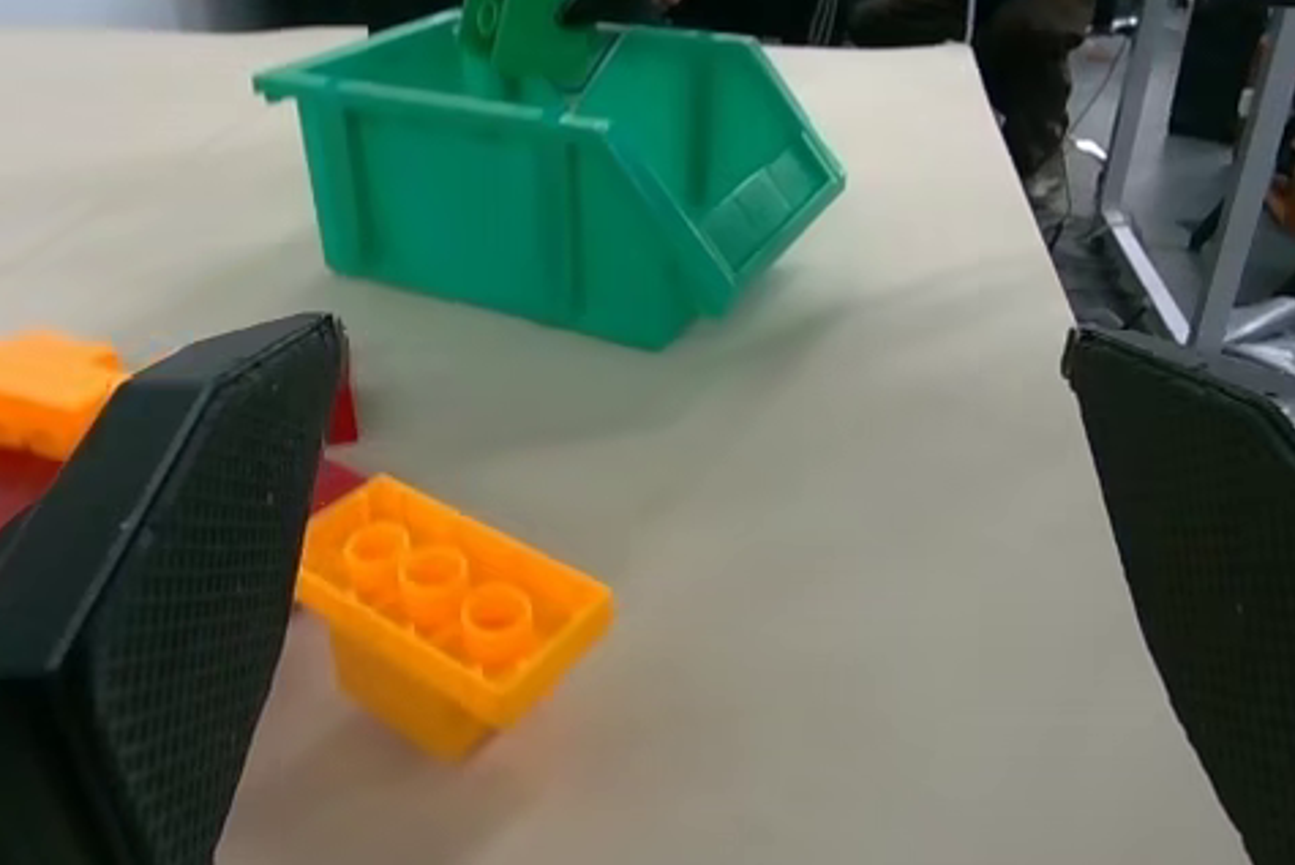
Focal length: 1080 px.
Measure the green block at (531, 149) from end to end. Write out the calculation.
Physical span ~ 20.6 cm
Opposite edges: (256, 81), (812, 220)
Span in the image = sqrt((812 - 256)**2 + (220 - 81)**2) = 573 px
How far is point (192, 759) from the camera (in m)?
0.067
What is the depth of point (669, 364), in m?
0.374
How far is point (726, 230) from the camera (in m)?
0.375
